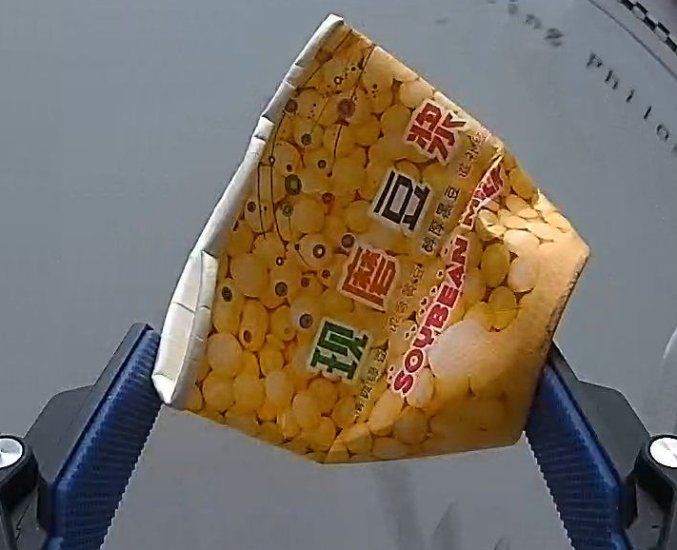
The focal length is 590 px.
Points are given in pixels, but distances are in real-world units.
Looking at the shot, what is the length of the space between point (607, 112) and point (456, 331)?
0.880 ft

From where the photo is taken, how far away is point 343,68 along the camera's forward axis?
118 mm

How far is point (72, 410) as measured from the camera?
0.085 metres

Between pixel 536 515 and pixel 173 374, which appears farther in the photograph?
pixel 536 515

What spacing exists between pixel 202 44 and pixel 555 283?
0.189m

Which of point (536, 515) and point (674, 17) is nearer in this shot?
point (536, 515)

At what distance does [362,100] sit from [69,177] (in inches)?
4.84

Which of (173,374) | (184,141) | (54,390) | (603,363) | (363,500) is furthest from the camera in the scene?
(603,363)

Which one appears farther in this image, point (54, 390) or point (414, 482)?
point (414, 482)

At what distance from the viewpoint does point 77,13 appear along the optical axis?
214 millimetres

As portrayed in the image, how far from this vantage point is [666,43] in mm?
376

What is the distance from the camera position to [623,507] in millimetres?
70

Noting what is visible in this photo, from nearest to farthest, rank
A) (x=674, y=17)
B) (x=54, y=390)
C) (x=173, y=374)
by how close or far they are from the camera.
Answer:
(x=173, y=374) → (x=54, y=390) → (x=674, y=17)

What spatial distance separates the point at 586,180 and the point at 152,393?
247 mm

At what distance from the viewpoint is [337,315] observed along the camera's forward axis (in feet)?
0.350

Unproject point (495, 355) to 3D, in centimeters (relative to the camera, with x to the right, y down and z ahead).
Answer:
(2.7, 1.4, 10.0)

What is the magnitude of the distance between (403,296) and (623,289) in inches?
7.77

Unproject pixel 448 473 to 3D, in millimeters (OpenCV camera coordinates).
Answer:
(38, 70, 196)

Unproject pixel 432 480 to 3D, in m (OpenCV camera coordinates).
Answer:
(0.032, 0.071, 0.193)

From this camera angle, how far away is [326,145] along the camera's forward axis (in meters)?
0.114

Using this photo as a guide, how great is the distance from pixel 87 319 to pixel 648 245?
26.5 centimetres

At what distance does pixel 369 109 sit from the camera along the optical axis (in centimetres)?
11.6

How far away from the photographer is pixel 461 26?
293mm
